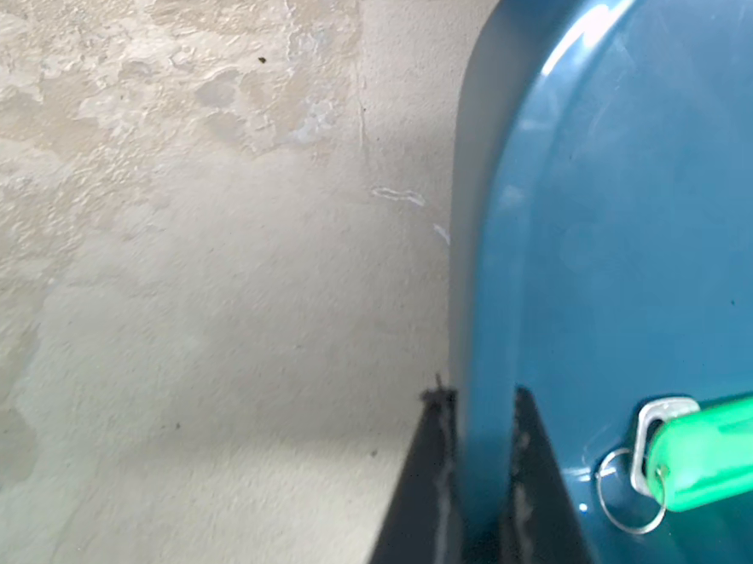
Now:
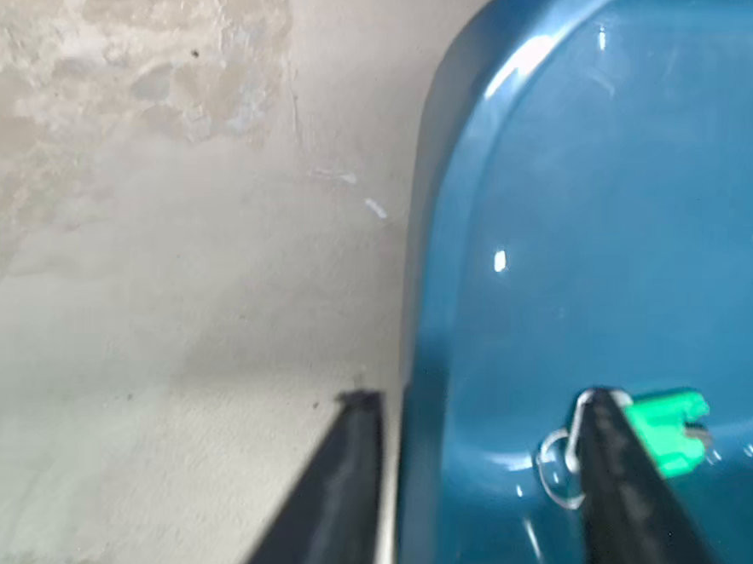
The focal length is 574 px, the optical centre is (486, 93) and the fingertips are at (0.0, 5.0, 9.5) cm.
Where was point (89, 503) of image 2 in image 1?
[129, 543]
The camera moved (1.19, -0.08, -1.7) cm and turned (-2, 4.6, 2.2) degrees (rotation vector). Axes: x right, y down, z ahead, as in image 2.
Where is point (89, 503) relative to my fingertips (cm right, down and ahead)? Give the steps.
Same point in image 1: (129, 543)
Lens distortion: small
Corrected for the turn = (129, 543) rotated by (2, -4.6, -2.2) degrees = (91, 549)
Disparity in y = 549 − 503 = 46 px
Pixels from centre = 549 − 93 = 456 px
Depth = (focal length × move down − pixels from centre × move ahead) ÷ disparity = (574 × (-0.08) − 456 × (-1.7)) ÷ 46 = (-45.92 − (-775.2)) ÷ 46 = 729.28 ÷ 46 = 15.9 cm
Right of the camera ≈ -11.0 cm
Down from the camera ≈ 10.7 cm
From the fingertips = (right, down, depth) − fingertips = (-11.0, 10.7, 15.9) − (0.0, 5.0, 9.5) = (-11.0, 5.7, 6.4) cm
If I closed now, would that point be between the fingertips? no
